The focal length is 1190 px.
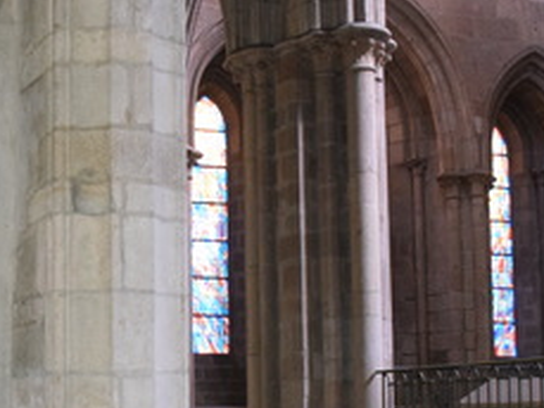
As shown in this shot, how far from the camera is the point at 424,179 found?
65.4 ft

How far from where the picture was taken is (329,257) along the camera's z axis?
1207cm

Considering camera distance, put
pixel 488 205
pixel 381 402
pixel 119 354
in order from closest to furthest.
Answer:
pixel 119 354
pixel 381 402
pixel 488 205

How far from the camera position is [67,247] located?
5.05 m

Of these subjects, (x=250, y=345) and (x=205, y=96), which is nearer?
(x=250, y=345)

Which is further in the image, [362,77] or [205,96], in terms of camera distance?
[205,96]

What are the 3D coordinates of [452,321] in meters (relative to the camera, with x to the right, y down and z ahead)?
(2.79, 1.83, 18.62)

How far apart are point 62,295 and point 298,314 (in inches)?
280

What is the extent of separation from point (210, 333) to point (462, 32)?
644 cm

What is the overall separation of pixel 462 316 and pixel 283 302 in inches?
276

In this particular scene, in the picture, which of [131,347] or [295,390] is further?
[295,390]

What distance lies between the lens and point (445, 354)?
1860 centimetres

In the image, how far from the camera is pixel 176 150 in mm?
5359

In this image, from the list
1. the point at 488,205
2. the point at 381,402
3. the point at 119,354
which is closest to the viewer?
the point at 119,354

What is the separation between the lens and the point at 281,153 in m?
12.6

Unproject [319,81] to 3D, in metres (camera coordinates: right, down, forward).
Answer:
(0.48, -1.25, 12.45)

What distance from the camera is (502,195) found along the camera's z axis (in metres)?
21.0

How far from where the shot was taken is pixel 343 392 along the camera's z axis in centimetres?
1174

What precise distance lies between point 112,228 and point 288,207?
24.0 feet

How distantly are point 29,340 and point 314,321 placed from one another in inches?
268

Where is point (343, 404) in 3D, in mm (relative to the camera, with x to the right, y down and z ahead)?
(700, 1974, 11688)

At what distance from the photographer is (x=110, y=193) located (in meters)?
5.11

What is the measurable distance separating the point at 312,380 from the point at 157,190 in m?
6.97
